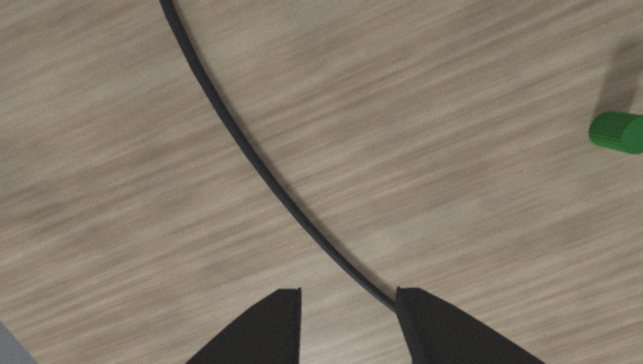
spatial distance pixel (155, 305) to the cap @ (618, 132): 294mm
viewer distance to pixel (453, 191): 204mm
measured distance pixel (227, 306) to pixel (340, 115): 148mm
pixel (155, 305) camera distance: 223mm
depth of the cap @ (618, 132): 176mm
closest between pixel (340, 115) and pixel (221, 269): pixel (340, 115)
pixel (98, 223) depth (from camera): 204mm
